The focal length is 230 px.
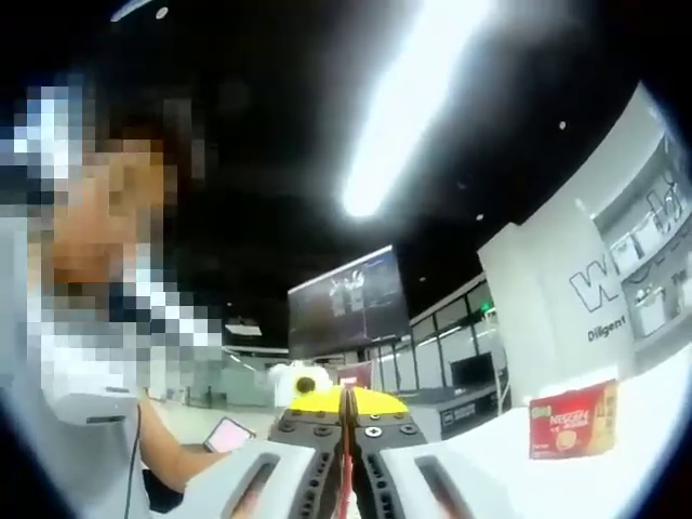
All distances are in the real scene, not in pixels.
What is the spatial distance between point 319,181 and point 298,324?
1354mm

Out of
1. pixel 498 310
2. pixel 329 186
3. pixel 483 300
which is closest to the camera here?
pixel 329 186

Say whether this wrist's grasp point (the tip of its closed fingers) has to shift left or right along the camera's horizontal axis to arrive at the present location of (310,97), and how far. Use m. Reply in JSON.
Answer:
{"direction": "left", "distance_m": 0.263}

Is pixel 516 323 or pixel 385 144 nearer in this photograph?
pixel 385 144

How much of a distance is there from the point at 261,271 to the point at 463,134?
2.82 meters

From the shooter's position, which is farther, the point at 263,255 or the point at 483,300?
the point at 483,300

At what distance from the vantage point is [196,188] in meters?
1.72

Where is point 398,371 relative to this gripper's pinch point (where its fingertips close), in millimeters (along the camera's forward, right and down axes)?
(4712, 1156, 2048)

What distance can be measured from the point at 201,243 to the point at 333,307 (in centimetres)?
229.9

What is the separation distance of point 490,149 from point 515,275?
1487mm

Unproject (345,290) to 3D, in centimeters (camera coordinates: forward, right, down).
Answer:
(91.5, -0.7, 4.5)

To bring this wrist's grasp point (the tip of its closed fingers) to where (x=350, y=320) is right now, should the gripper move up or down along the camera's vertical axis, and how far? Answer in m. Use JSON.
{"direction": "down", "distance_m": 0.103}

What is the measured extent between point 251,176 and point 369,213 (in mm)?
1185

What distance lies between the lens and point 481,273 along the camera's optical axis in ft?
10.86

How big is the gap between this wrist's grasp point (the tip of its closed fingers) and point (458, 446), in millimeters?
803

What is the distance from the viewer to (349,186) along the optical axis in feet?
6.33

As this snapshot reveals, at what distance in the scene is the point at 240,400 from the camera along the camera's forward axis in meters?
3.72

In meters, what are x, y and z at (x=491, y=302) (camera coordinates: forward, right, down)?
(3.212, 2.363, 0.378)

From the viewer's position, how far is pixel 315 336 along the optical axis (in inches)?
37.62

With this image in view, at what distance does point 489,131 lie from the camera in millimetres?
1332

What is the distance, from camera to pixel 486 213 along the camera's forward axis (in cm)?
218.8

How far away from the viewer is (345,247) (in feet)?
8.68

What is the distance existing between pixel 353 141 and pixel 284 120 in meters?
0.55

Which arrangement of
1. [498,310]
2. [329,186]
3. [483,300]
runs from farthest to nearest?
[483,300], [498,310], [329,186]

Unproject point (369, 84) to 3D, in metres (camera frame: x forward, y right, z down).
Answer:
(1.135, 0.150, -1.324)

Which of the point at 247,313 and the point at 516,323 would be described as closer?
the point at 516,323

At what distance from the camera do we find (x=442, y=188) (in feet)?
6.33
